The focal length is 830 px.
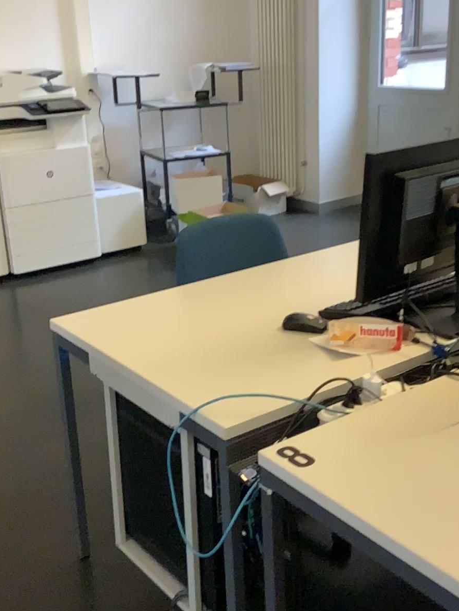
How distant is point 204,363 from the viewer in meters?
1.87

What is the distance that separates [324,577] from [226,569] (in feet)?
1.61

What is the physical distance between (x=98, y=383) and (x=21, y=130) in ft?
10.6

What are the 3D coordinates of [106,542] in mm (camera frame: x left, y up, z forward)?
(342, -661, 2332)

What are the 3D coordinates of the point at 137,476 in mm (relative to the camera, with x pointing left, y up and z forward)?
(224, -418, 2040)

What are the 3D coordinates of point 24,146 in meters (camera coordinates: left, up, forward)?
(1.20, 0.94, 4.85)

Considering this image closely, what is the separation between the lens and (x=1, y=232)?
4870 mm

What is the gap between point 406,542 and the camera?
1.23 m

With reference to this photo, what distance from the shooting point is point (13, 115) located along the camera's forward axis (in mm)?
4824

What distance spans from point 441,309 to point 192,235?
876mm

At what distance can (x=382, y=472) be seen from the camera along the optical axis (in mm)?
1411

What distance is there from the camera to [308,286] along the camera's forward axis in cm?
234

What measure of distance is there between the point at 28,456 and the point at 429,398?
5.66ft

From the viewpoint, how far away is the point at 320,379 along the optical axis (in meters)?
1.77

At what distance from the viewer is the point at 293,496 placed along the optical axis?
142 cm

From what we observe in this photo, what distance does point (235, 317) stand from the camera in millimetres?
2133
